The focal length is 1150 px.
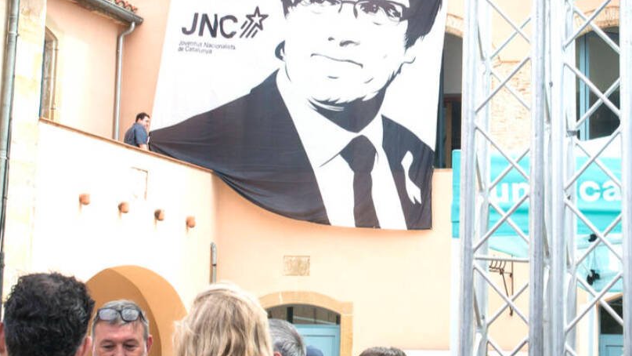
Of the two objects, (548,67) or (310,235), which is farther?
(310,235)

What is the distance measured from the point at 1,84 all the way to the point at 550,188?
6644 millimetres

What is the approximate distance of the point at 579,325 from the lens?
14968mm

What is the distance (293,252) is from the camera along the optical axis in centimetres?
1635

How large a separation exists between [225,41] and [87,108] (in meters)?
2.21

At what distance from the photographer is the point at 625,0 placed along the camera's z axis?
6277 mm

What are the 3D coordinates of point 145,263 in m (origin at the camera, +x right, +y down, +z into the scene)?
(-2.07, 1.04, 14.07)

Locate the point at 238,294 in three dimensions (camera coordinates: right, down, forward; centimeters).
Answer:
(-22, 33, 334)

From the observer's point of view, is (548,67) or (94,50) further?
(94,50)

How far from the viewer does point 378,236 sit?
53.0 ft

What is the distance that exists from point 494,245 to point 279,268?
8204 millimetres

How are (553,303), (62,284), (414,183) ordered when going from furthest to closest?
(414,183), (553,303), (62,284)

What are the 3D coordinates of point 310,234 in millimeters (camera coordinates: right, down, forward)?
(-77, 790, 16327)

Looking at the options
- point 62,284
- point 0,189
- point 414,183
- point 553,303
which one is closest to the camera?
point 62,284

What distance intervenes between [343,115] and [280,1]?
6.29 feet

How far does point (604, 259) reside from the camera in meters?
8.73

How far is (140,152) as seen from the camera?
45.8 ft

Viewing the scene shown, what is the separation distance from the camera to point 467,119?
6.64m

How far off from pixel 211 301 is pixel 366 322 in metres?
12.9

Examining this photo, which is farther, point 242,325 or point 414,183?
point 414,183

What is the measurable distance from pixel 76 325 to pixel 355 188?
12.8 m

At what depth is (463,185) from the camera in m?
6.60

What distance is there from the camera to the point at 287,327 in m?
4.21
